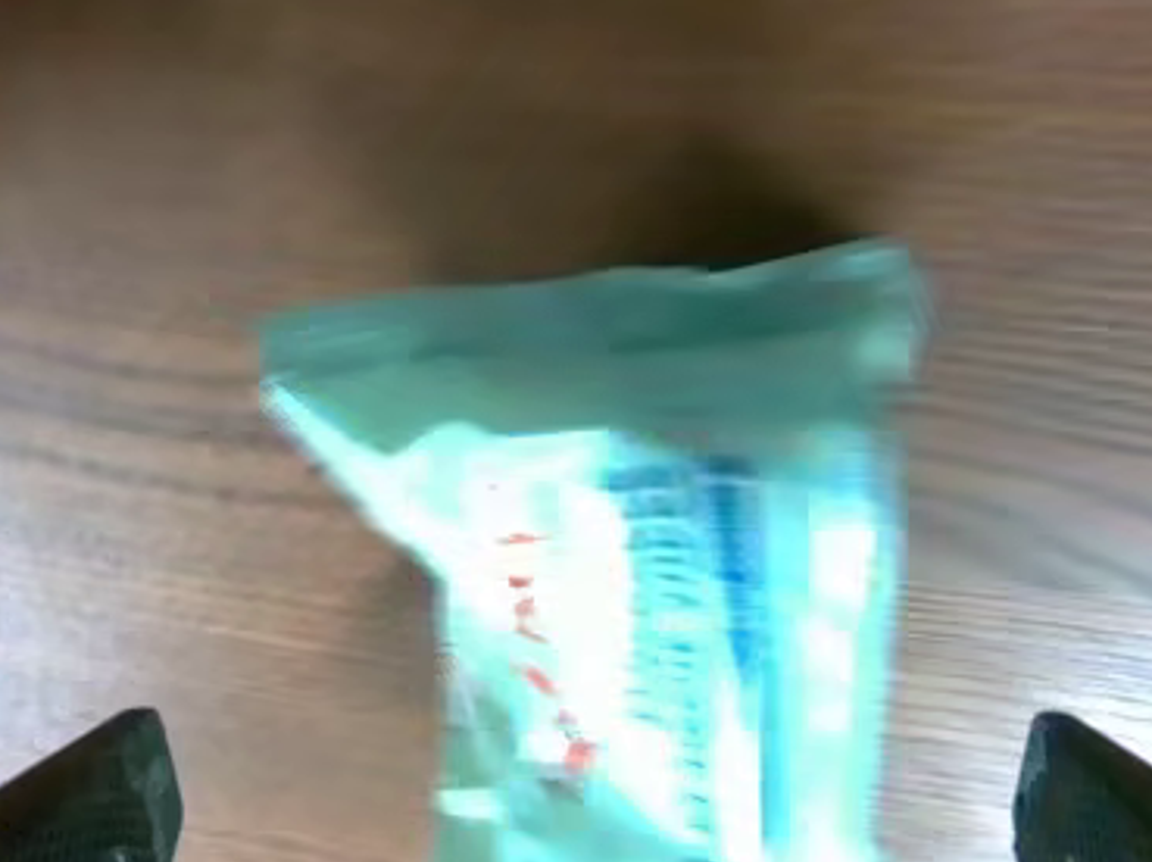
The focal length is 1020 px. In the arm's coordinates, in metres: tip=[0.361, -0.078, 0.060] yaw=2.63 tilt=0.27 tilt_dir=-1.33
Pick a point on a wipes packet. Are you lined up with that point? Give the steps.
Wipes packet: at (597, 435)
Going straight down, the gripper lands at: (638, 640)
Gap right in the picture ≈ -0.006 m
Gap up in the picture ≈ 0.024 m
Picture right, in the arm's axes = (cos(yaw), sin(yaw)) = (cos(2.63), sin(2.63)) = (-0.872, 0.490)
Picture up, in the arm's axes = (-sin(yaw), cos(yaw)) = (-0.490, -0.872)
Move = gap right × picture right + gap up × picture up = -0.006 × (-0.872, 0.490) + 0.024 × (-0.490, -0.872) = (-0.007, -0.024) m
New position = tip + move = (0.361, -0.078) + (-0.007, -0.024) = (0.354, -0.102) m
Length of the move = √((-0.007)² + (-0.024)²) = 0.025 m
Lined up (within 0.02 m)? 0.025 ≥ 0.02, so no
